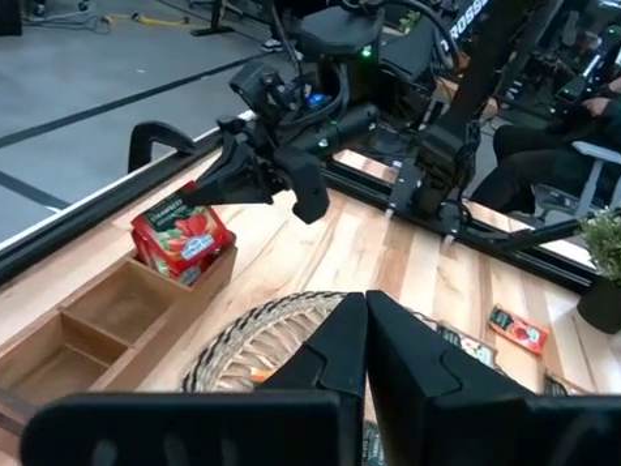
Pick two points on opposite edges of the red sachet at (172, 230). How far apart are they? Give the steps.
True span ≈ 8.0 cm
Endpoints: (151, 208), (208, 267)
Apparent span = √((208 − 151)² + (267 − 208)²) = 82 px
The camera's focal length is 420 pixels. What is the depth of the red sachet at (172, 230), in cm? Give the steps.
Distance = focal length × true span / apparent span = 420 × 8.0 / 82 = 41.0 cm
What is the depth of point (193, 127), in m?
2.73
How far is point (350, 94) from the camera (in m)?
0.40
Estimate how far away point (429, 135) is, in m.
0.64
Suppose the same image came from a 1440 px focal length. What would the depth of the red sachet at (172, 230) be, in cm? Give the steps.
Distance = focal length × true span / apparent span = 1440 × 8.0 / 82 = 140.5 cm
